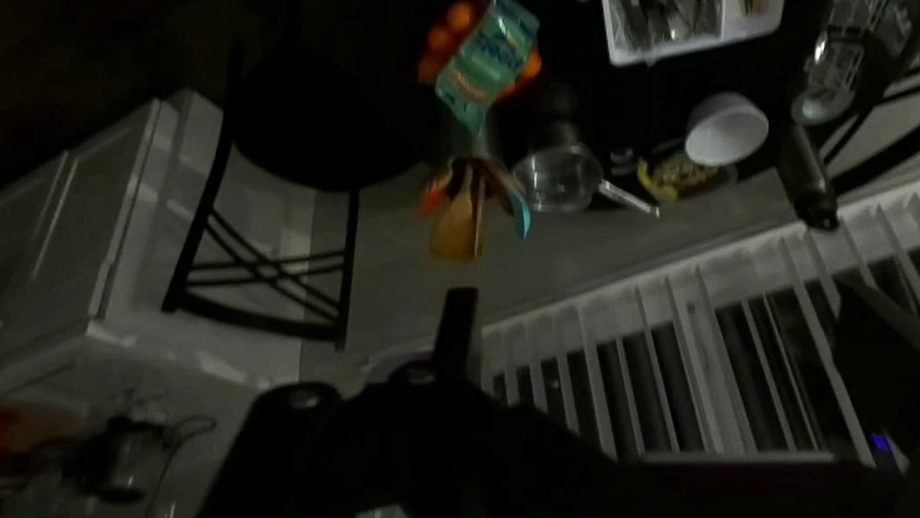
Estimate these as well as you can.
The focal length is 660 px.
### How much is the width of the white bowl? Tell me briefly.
Around 0.15 meters, I'd say.

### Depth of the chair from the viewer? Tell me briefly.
1.87 meters, roughly.

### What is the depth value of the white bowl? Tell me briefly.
Roughly 1.24 meters from the viewpoint.

